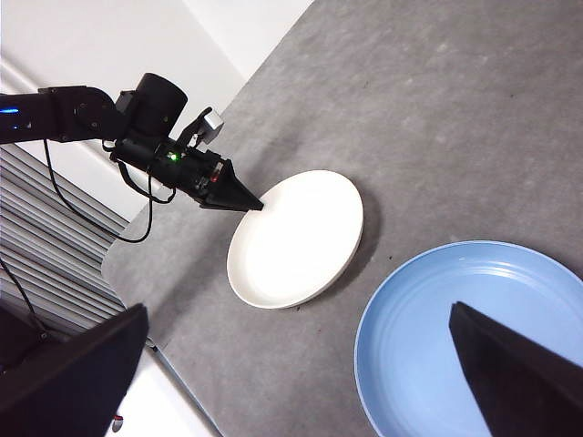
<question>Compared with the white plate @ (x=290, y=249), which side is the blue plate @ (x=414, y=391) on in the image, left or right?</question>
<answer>right</answer>
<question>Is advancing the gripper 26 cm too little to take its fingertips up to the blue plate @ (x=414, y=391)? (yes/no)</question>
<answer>no</answer>
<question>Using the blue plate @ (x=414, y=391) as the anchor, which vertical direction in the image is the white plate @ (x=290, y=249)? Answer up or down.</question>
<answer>up</answer>
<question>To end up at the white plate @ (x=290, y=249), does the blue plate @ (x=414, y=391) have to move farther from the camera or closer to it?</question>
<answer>farther</answer>
